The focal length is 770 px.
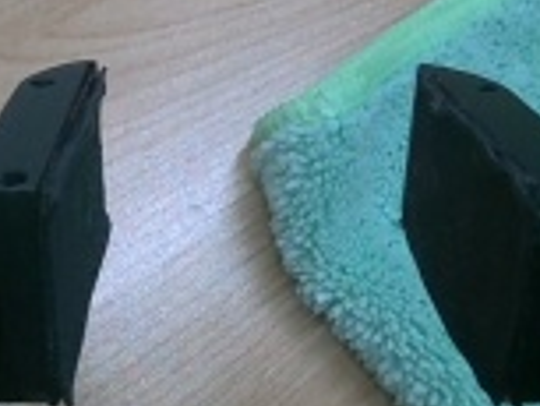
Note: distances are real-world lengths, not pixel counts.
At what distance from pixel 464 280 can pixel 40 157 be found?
4.6 cm

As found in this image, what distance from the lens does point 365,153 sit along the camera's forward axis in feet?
0.56

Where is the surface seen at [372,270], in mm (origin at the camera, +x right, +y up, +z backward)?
(20, -13, -161)

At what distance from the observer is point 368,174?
0.17 meters

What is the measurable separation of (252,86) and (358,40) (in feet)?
0.11

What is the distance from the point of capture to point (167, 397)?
14.6cm

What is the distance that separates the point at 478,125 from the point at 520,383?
26mm

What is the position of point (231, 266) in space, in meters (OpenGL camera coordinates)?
(-0.008, -0.013, -0.160)

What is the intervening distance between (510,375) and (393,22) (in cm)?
13.7

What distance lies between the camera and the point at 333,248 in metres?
0.16

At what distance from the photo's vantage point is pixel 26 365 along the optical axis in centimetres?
7.8

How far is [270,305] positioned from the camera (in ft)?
0.52

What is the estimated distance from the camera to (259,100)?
0.18 m

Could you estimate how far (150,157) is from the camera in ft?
0.54

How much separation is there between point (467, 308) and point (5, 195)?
0.05 m

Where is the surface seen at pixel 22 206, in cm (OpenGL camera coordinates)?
(-2.4, 0.0, -7.2)

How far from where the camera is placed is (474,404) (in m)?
0.15

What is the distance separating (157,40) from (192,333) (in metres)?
0.07
